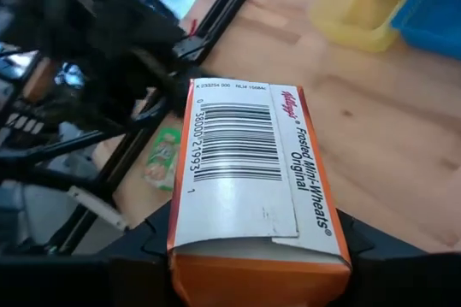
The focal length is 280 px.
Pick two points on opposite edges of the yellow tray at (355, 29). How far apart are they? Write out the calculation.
Actual span ~ 11.6 cm
Opposite edges: (315, 26), (390, 26)
Apparent span = 390 - 315 = 75 px
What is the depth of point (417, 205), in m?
0.341
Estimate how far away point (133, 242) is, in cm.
6.4
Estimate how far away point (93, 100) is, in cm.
27.6
